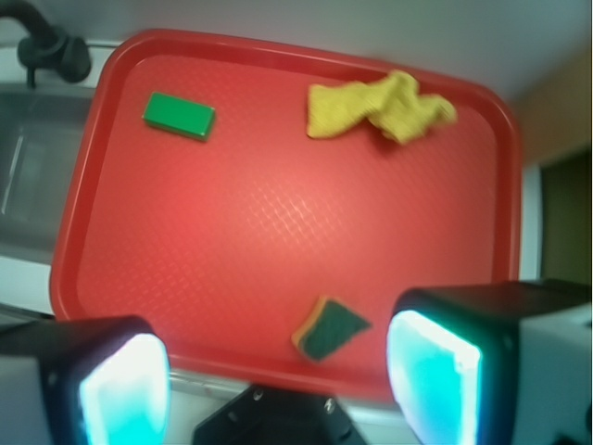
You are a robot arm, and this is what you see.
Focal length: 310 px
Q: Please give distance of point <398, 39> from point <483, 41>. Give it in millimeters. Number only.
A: 74
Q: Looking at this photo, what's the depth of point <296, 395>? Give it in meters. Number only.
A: 0.248
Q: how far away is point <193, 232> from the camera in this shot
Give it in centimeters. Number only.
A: 27.0
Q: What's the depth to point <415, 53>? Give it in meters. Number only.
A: 0.277
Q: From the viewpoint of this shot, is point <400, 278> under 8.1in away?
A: No.
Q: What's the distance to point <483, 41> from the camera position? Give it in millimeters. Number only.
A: 251
